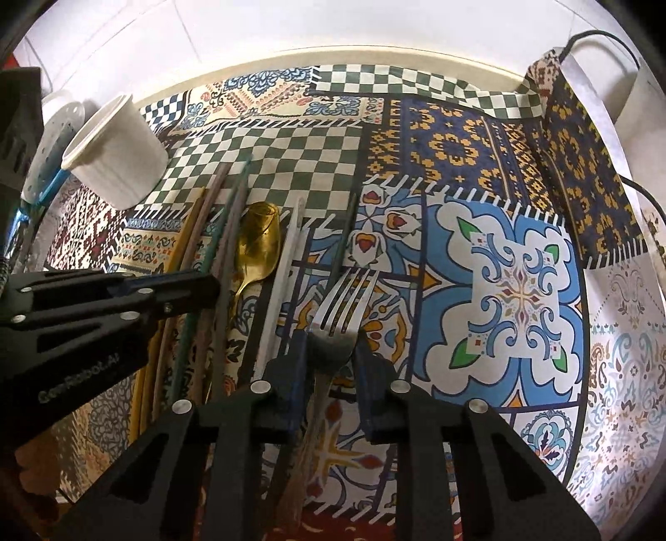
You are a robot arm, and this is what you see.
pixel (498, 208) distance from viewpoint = 14 cm
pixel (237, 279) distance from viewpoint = 15 cm
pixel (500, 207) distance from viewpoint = 15 cm
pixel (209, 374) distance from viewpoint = 13 cm
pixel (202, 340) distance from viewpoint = 14 cm
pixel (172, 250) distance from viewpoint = 17 cm
